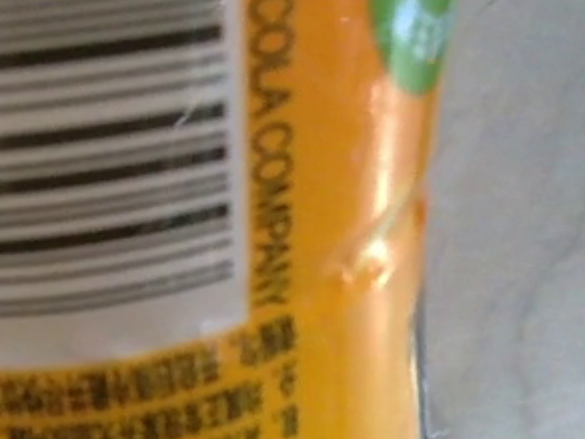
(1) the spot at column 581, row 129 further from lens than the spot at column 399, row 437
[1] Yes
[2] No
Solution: [1] Yes
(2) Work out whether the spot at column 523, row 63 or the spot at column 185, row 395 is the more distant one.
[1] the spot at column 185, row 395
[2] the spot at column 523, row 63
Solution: [2] the spot at column 523, row 63
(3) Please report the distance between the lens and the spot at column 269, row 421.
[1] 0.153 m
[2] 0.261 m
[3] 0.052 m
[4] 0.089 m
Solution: [3] 0.052 m
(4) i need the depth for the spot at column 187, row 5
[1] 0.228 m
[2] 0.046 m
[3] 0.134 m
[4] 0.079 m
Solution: [2] 0.046 m
